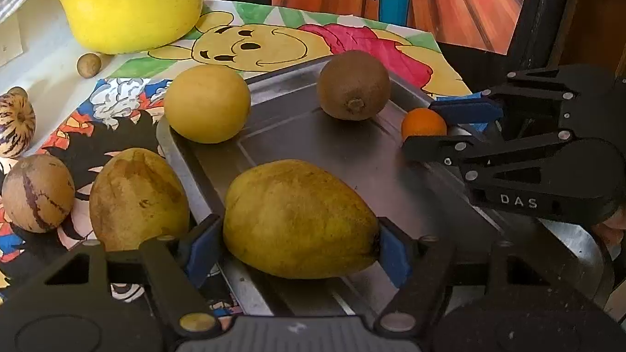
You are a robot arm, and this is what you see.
direct distance the metal tray at (x=289, y=134)–the orange at (x=423, y=123) = 9.7 cm.
breadth of the large yellow-green fruit at (x=299, y=218) = 6.6 cm.
dist the brownish striped fruit at (x=39, y=192) to the small brown ball at (x=88, y=65) = 20.9 cm.
depth reading for the brownish striped fruit at (x=39, y=192) = 14.7 cm.
the yellow bowl at (x=133, y=14) to the large yellow-green fruit at (x=299, y=218) straight line = 28.7 cm.
deeper of the large yellow-green fruit at (x=299, y=218) and the striped melon at (x=8, y=124) = The striped melon.
